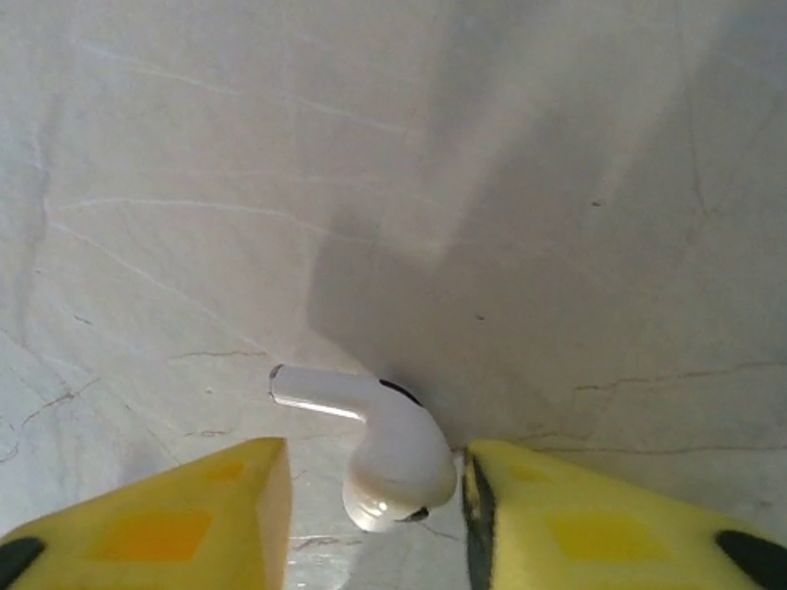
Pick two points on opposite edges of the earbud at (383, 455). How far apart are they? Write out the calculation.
True size ≈ 2.6 cm
Edges: (328, 371), (424, 517)
Apparent size = √((424 - 328)² + (517 - 371)²) = 175 px
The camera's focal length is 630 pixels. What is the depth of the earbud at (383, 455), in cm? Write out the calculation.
Distance = focal length × true size / apparent size = 630 × 2.6 / 175 = 9.4 cm
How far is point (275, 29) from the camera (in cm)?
8.8
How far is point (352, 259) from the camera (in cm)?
9.4
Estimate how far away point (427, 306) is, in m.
0.09
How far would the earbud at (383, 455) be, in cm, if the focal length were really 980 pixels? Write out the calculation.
Distance = focal length × true size / apparent size = 980 × 2.6 / 175 = 14.6 cm
